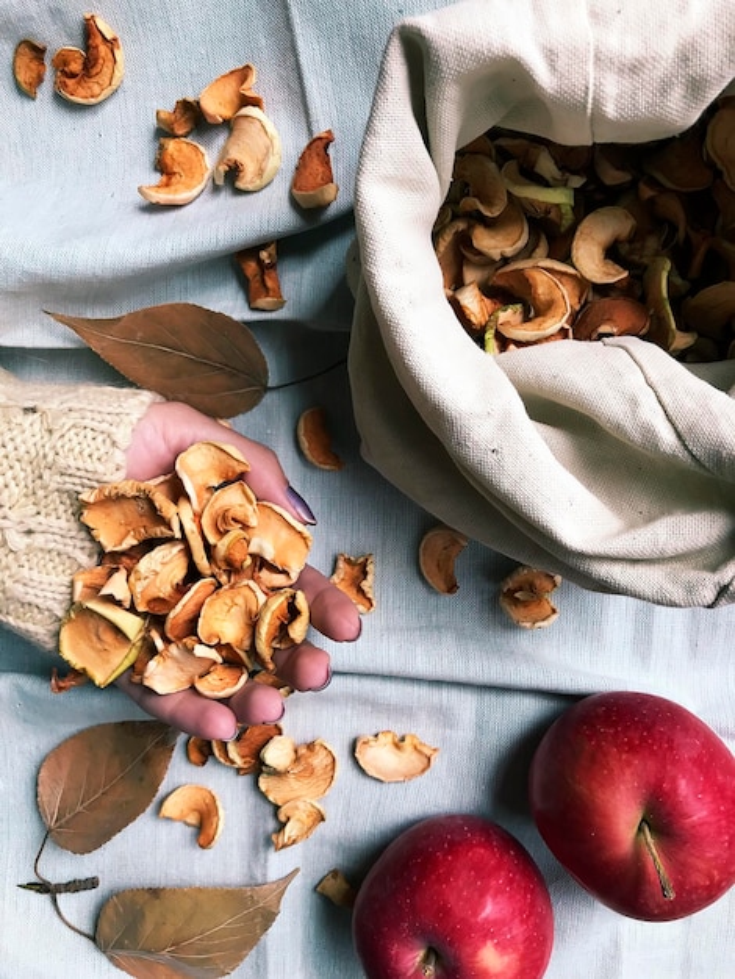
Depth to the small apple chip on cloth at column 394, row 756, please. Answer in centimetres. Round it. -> 58
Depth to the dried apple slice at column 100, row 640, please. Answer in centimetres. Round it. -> 52
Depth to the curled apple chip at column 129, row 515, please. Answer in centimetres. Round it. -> 52
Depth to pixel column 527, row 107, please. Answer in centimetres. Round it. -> 48
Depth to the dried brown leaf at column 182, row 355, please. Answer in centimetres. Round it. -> 57
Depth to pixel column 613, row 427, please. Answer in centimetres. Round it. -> 47
